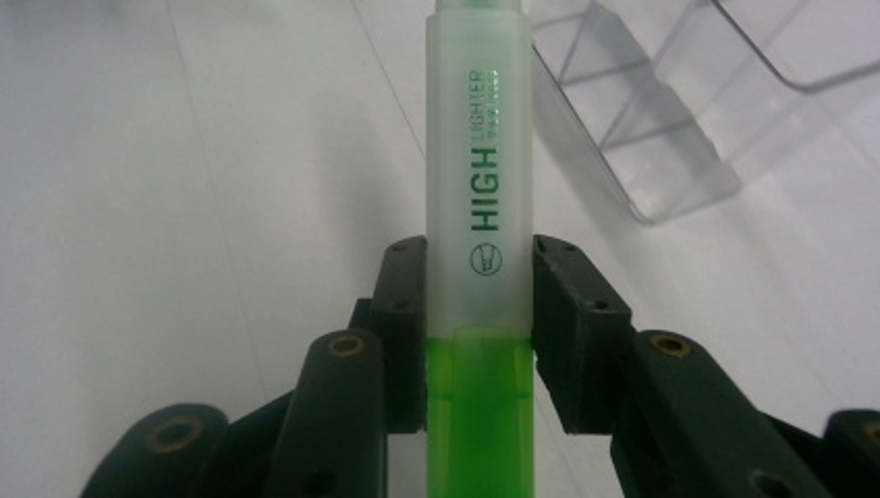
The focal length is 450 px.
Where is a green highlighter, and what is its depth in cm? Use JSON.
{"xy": [480, 440], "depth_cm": 8.0}
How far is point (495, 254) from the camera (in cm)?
8.4
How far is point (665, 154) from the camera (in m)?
0.214
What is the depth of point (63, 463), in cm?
15.0
